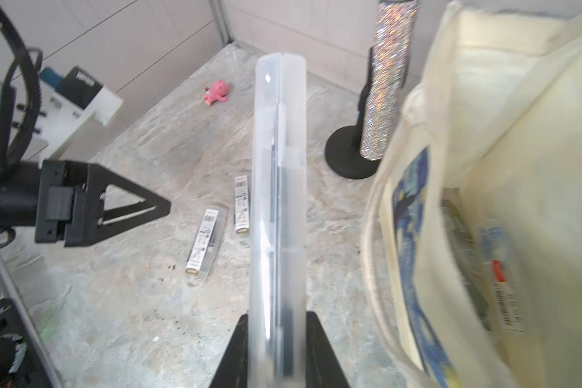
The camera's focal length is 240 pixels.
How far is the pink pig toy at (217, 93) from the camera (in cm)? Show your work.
Real span: about 6.9 cm
Opposite edges: (206, 103), (228, 85)
Apparent span = sqrt((228 - 206)^2 + (103 - 85)^2) = 28 px
Distance from the camera = focal length * real span / apparent span = 240 * 6.9 / 28 = 59.1 cm
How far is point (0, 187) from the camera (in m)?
0.200
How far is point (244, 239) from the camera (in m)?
0.433
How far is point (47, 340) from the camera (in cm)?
39.6
